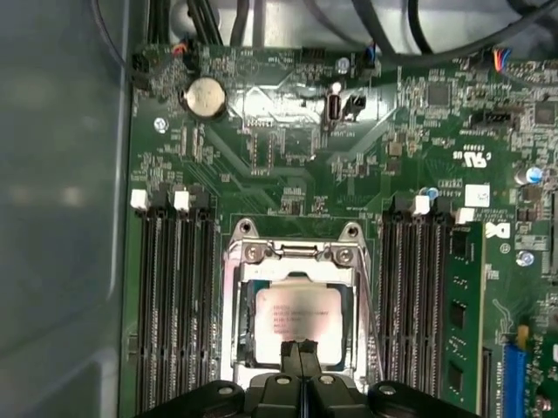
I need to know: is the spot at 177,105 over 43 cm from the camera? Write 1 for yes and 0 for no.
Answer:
0
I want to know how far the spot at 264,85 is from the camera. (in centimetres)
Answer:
18.4 cm.
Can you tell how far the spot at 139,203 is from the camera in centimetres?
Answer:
16.4 cm.
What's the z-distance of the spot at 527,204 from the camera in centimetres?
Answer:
18.5 cm.
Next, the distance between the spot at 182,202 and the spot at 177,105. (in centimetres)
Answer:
5.6 cm.
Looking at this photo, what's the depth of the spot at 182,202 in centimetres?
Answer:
16.5 cm.
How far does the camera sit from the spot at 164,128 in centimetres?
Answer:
18.2 cm.
